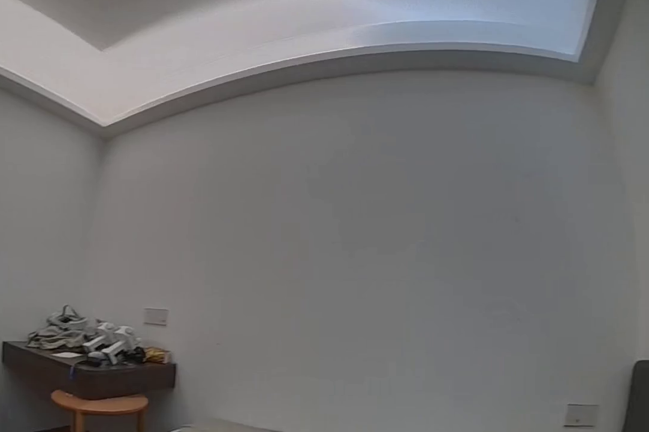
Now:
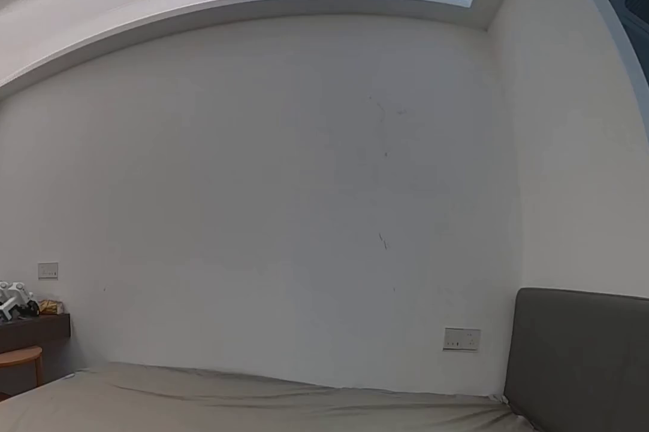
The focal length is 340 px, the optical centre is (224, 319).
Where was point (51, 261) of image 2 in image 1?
[160, 308]
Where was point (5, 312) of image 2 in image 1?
[110, 355]
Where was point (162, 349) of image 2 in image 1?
[275, 412]
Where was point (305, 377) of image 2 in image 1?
out of view
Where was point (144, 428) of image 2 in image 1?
out of view
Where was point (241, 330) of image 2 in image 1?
[365, 400]
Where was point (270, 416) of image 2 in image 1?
out of view
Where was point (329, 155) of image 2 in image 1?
[462, 218]
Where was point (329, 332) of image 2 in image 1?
[456, 407]
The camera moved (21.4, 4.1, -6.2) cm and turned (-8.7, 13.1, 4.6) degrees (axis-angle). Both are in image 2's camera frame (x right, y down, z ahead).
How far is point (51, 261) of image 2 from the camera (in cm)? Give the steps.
Match in image 1: (160, 308)
Lens distortion: too large to triangulate
Estimated depth ≈ 182.4 cm
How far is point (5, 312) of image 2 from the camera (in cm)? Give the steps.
Match in image 1: (110, 355)
Lens distortion: too large to triangulate
Estimated depth ≈ 146.6 cm
